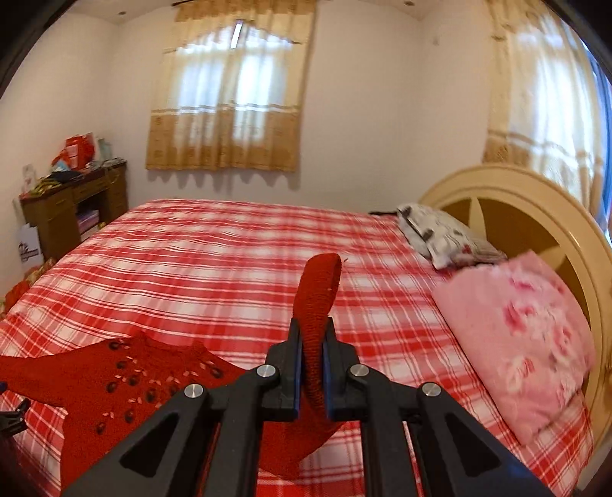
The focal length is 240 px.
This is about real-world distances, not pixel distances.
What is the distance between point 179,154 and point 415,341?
2.231m

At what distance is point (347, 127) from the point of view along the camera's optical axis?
69.74 inches

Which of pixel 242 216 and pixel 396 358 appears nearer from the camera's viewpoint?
pixel 396 358

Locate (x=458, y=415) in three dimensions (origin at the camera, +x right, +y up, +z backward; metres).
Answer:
(0.047, -0.048, -0.052)

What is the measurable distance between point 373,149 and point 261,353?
1.971 meters

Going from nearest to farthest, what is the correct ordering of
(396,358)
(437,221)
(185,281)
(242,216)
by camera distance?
(396,358), (185,281), (437,221), (242,216)

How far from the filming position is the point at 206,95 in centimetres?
151.9

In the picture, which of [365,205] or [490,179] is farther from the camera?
[365,205]

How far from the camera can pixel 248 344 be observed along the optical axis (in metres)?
0.454

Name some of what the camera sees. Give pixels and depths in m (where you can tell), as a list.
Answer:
- cream headboard (509,199)
- patterned white pillow (440,237): 0.870 m
- pink flowered pillow (520,344)

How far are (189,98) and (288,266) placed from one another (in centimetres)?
193.8

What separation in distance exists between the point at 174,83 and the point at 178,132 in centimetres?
52.5

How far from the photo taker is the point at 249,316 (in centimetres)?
52.6

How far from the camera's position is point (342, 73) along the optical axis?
1.526 m

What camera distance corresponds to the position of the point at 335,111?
1706 mm

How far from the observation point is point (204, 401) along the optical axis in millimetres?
63

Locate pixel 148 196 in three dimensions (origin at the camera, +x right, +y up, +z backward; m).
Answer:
(-1.647, 0.683, -1.953)

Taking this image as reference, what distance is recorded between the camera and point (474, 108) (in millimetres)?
900
